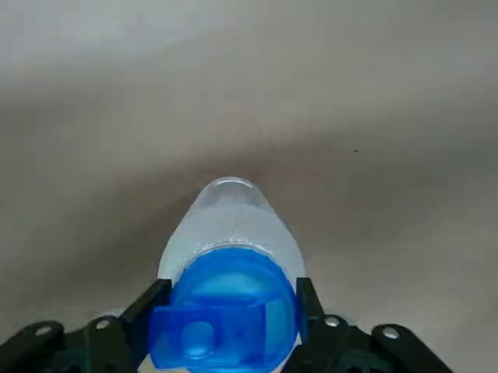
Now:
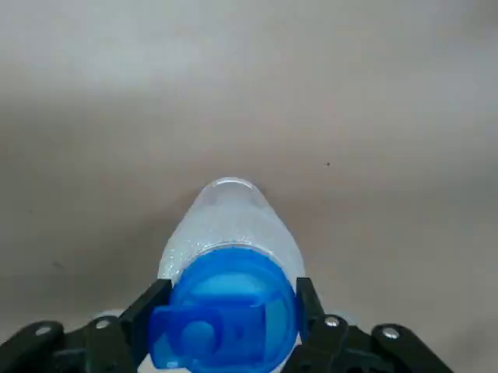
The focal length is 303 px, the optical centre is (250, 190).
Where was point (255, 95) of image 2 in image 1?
[275, 94]
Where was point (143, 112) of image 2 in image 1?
[166, 128]
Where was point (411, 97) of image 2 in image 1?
[435, 72]
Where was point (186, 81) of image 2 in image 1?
[204, 91]
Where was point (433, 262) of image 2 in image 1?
[468, 230]
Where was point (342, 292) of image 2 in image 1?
[381, 270]
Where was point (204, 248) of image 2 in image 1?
moved
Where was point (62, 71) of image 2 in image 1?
[79, 100]
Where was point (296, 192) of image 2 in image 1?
[327, 183]
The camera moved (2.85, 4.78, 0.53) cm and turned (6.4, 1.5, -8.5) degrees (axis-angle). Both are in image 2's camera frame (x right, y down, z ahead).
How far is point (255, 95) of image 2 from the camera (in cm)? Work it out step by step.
In image 1: (275, 94)
Lens distortion: small
Without the rotation = (275, 94) rotated by (-6.4, -1.5, 8.5) degrees = (278, 134)
Disparity in y = 134 - 95 = 39 px
Pixels from centre = 134 - 190 = -56 px
Depth = (focal length * move down - pixels from centre * move ahead) / disparity = (303 * 4.78 - (-56) * 0.53) / 39 = (1448.34 - (-29.68)) / 39 = 1478.02 / 39 = 37.9 cm
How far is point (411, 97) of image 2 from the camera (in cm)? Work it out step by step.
In image 1: (435, 72)
Lens distortion: small
Without the rotation = (435, 72) rotated by (-6.4, -1.5, 8.5) degrees = (431, 137)
Disparity in y = 137 - 97 = 40 px
Pixels from centre = 137 - 190 = -53 px
Depth = (focal length * move down - pixels from centre * move ahead) / disparity = (303 * 4.78 - (-53) * 0.53) / 40 = (1448.34 - (-28.09)) / 40 = 1476.43 / 40 = 36.9 cm
